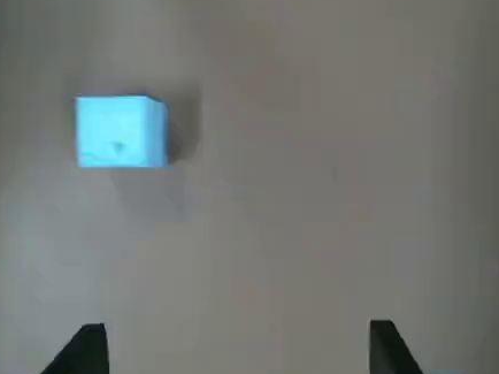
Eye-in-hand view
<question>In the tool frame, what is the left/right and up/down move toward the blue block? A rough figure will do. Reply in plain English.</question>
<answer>I'd say 12cm to the left and 6cm up.</answer>
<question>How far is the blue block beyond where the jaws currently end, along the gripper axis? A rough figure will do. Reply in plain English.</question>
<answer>That'd be 23cm.</answer>
